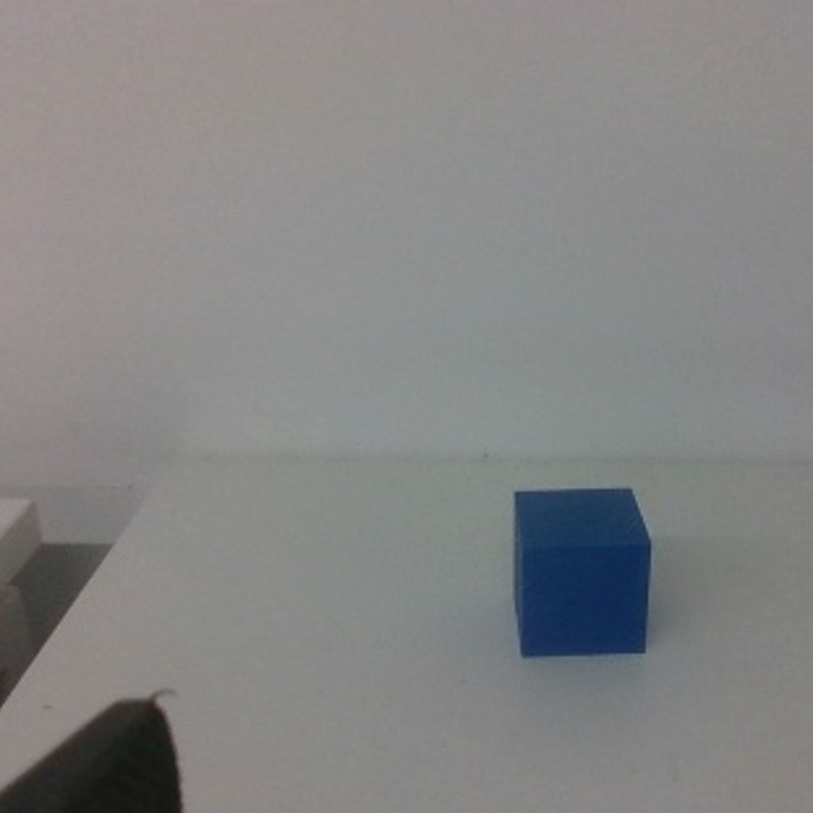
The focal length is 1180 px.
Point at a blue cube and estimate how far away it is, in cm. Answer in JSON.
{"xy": [581, 568], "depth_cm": 44.3}
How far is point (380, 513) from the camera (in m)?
0.578
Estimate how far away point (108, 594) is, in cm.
51.1
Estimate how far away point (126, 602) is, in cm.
50.5
